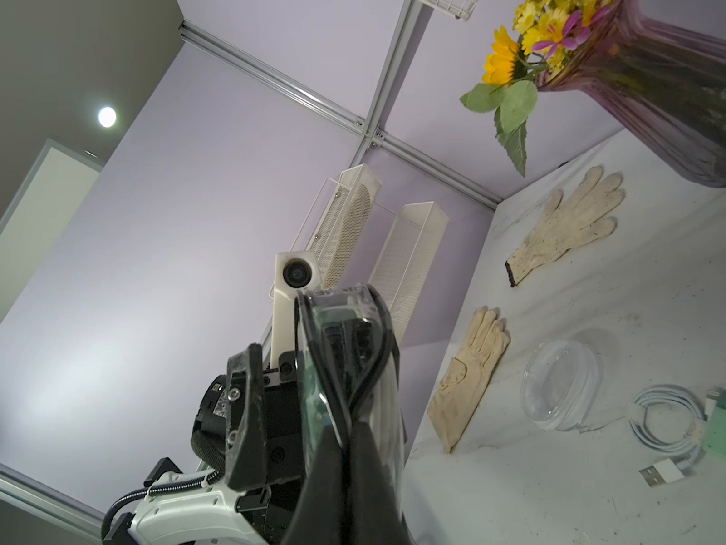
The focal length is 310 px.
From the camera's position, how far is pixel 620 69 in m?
0.29

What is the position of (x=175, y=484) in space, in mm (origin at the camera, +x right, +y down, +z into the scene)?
(-226, 237, 356)

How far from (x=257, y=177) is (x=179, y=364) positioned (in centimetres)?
45.6

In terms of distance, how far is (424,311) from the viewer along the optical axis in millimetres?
791

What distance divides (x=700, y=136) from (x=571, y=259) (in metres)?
0.21

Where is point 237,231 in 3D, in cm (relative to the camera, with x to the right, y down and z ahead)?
(-31.2, -9.5, 73.2)

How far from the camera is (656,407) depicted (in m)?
0.31

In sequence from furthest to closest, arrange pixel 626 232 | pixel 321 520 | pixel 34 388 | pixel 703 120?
1. pixel 34 388
2. pixel 626 232
3. pixel 703 120
4. pixel 321 520

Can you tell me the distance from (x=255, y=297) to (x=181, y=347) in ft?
0.63

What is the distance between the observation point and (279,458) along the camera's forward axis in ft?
0.57

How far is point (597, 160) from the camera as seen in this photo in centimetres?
53.7

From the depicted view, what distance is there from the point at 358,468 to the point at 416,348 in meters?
0.72

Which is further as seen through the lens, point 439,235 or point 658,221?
point 439,235

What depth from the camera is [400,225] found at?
0.78 meters

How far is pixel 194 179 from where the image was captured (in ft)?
2.40

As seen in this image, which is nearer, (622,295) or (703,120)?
(703,120)

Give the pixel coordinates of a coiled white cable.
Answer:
(668, 419)

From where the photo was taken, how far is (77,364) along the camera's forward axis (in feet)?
2.09
